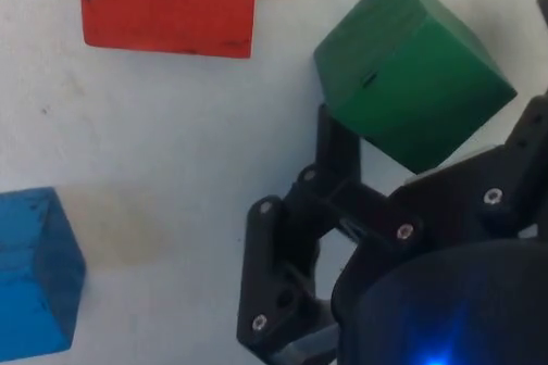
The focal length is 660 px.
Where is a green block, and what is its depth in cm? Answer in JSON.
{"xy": [409, 77], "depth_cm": 22.7}
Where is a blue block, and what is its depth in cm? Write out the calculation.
Location: (41, 262)
Endpoints: (42, 189), (42, 353)
Size in the image = 353 − 189 = 164 px
Real size ≈ 6.7 cm
Depth = focal length × real size / size in the image = 660 × 6.7 / 164 = 27.0 cm
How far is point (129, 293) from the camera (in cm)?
32.9
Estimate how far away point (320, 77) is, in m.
0.253
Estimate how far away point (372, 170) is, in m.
0.313
